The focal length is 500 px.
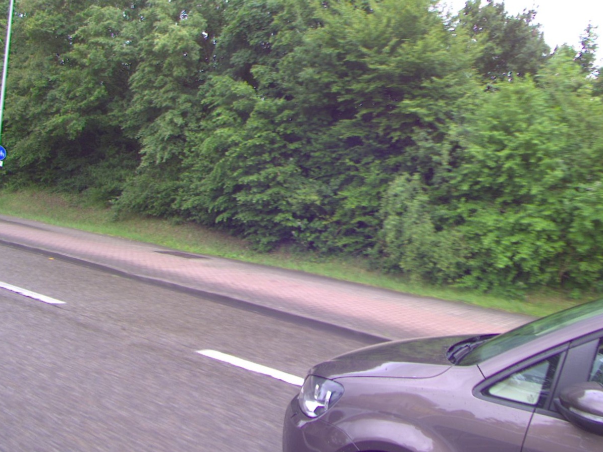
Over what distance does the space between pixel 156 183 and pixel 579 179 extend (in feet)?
56.0

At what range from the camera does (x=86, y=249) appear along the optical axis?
589 inches

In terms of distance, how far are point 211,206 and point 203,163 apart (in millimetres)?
2041

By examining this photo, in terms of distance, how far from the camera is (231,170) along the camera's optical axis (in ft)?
59.7

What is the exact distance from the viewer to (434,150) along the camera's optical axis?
47.8 feet

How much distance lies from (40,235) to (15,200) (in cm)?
1463

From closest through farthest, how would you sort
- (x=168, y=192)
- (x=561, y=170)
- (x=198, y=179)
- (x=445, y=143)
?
(x=561, y=170) < (x=445, y=143) < (x=198, y=179) < (x=168, y=192)

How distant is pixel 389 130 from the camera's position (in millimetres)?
15725

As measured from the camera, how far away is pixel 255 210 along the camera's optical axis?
18.7 metres

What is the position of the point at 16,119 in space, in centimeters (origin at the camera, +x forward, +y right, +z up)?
(2403, -1323, 478)

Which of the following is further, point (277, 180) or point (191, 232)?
point (191, 232)

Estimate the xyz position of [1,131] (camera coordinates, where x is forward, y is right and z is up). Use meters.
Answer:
(33.05, -19.11, 5.81)

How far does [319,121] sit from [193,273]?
7.71 m

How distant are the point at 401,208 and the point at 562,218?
4489 mm

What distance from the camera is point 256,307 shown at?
29.4 ft

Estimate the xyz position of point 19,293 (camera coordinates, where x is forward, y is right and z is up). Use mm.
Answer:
(7994, -4375, -1022)

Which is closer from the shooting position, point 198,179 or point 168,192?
point 198,179

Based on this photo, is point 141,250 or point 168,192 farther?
point 168,192

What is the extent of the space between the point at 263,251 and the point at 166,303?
9878 mm

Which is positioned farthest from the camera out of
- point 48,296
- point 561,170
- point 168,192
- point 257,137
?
point 168,192

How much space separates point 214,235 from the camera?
20.9m

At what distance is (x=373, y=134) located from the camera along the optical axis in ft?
52.3

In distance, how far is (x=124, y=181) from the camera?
2504 cm
